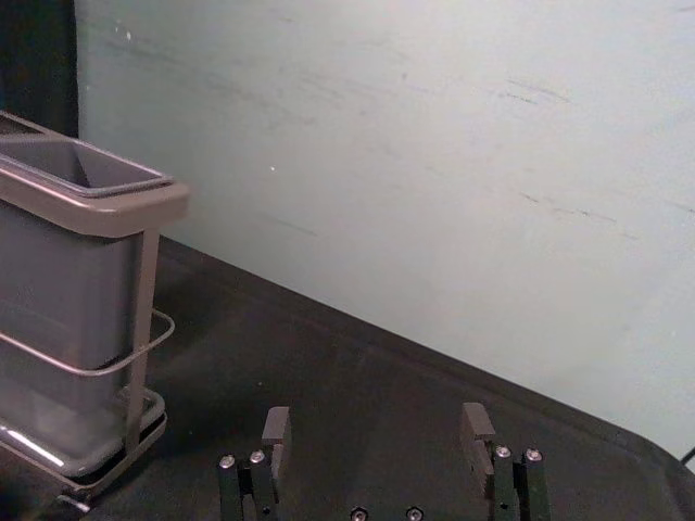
Estimate the camera's range to the point at (17, 497). Round it. Write numbers in words. -> twenty-one centimetres
Estimate depth: the point at (62, 70). Round it. Write numbers in words. -> seventy-seven centimetres
Find the depth of the point at (588, 379). Round it. Write numbers in words. -> seventy-one centimetres
